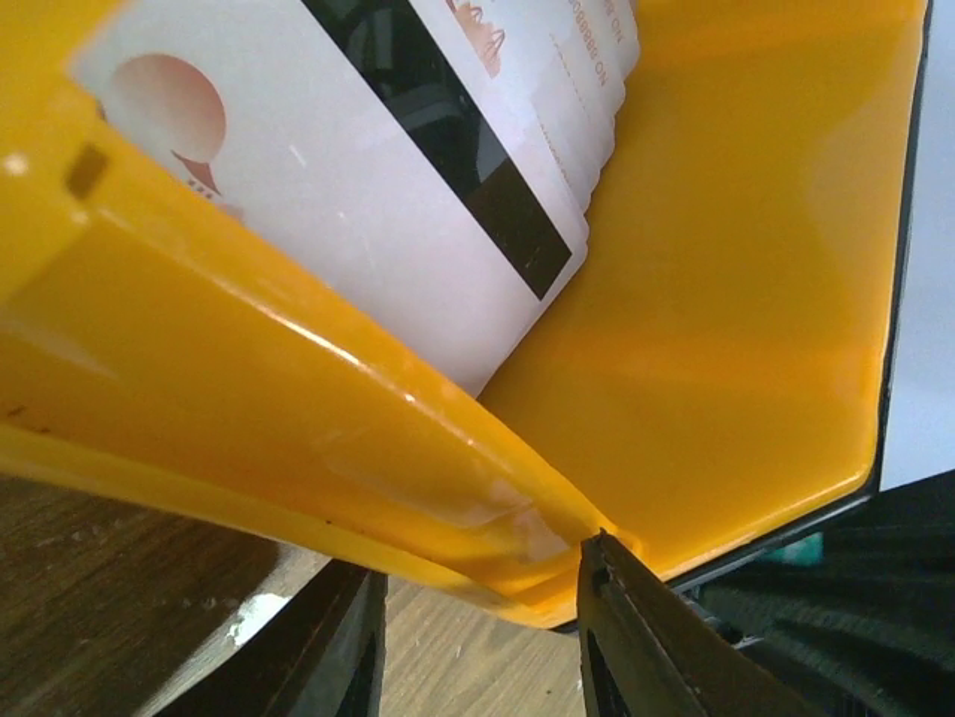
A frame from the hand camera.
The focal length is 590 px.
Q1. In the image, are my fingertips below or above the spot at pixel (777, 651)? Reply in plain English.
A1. The fingertips appear above the spot at pixel (777, 651) in the image.

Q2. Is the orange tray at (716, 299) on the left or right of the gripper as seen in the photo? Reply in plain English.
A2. To reach the orange tray at (716, 299), the hand has to go right.

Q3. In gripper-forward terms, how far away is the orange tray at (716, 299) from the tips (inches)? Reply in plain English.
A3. Depth-wise, along the approach, the orange tray at (716, 299) lies in front of the fingers by 1.5 in.

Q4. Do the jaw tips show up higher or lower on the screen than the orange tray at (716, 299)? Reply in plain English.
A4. The jaw tips are lower in the photo.

